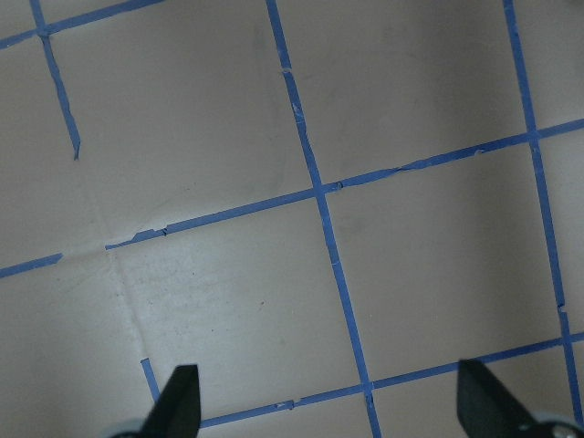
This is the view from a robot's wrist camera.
What's the range from the camera to the spot at pixel (124, 21)? Answer in a sentence. -> From where the picture was taken, the spot at pixel (124, 21) is about 446mm away.
Say the depth of the spot at pixel (324, 262). Answer in a sentence. -> The spot at pixel (324, 262) appears at a camera distance of 482mm.
How far away does the spot at pixel (460, 336) sit from the point where this was shot? Answer in a sentence. -> In camera coordinates, the spot at pixel (460, 336) has a depth of 492mm.
